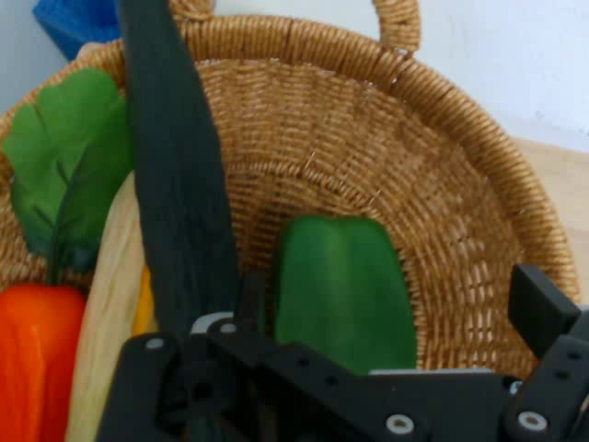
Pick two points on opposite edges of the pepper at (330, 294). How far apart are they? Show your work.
Physical size: about 5.4 cm
Edges: (273, 294), (409, 294)
Size in pixels = 409 - 273 = 136 px
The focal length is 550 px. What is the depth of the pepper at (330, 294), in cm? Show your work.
Distance from the camera = focal length * physical size / size in pixels = 550 * 5.4 / 136 = 21.8 cm
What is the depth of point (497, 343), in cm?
24.9
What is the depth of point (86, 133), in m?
0.235
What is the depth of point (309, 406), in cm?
10.6
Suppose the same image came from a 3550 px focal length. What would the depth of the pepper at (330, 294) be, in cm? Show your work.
Distance from the camera = focal length * physical size / size in pixels = 3550 * 5.4 / 136 = 141.0 cm
